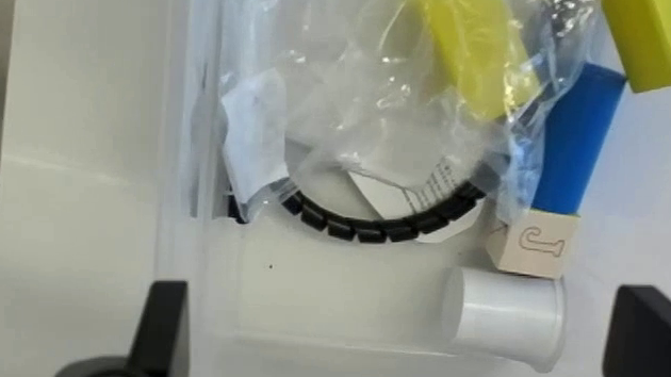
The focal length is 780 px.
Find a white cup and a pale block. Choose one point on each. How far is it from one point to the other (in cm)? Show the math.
White cup: pixel (506, 316), depth ≈ 34.5 cm
Pale block: pixel (546, 244), depth ≈ 33.7 cm
Difference across the image ≈ 3.5 cm
Depth difference = 34.5 - 33.7 = 0.8 cm
Distance = sqrt(difference across the image^2 + depth difference^2) = sqrt(3.5^2 + 0.8^2) = 3.6 cm
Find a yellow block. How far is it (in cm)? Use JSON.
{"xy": [468, 36], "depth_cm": 30.1}
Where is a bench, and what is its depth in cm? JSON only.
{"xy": [83, 165], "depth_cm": 36.5}
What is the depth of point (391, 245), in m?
0.378
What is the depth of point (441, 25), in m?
0.300
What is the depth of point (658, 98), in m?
0.344
